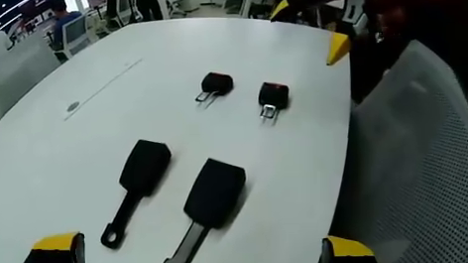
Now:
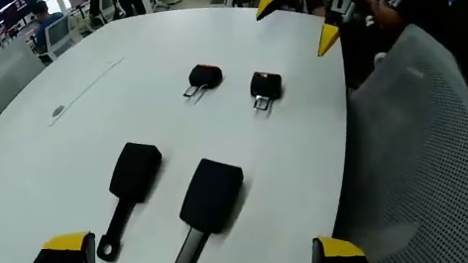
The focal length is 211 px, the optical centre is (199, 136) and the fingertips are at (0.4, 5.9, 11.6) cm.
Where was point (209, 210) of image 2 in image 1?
[211, 206]
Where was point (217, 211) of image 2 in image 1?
[219, 207]
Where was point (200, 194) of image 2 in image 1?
[204, 190]
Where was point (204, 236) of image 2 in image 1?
[205, 230]
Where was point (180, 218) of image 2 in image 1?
[184, 212]
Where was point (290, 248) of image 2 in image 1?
[286, 248]
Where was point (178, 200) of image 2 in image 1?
[183, 195]
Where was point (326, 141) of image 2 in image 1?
[328, 150]
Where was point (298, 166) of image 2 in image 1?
[299, 171]
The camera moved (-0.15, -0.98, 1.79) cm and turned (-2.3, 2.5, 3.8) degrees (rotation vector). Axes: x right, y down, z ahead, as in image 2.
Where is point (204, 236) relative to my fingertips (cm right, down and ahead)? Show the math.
Match in image 1: (205, 230)
Lens distortion: too large to triangulate
Depth ≈ 20.0 cm
Right of the camera ≈ 0.5 cm
Down from the camera ≈ 10.3 cm
From the fingertips = (right, down, depth) − fingertips = (0.5, 10.3, 20.0) − (0.4, 5.9, 11.6) = (0.1, 4.4, 8.4) cm
Between the fingers? no
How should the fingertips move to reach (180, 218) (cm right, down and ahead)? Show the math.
Match in image 1: (184, 212)
Lens distortion: too large to triangulate
Depth ≈ 20.7 cm
Right of the camera ≈ -2.0 cm
Down from the camera ≈ 8.6 cm
From the fingertips = (right, down, depth) − fingertips = (-2.0, 8.6, 20.7) − (0.4, 5.9, 11.6) = (-2.4, 2.7, 9.1) cm
Between the fingers? no
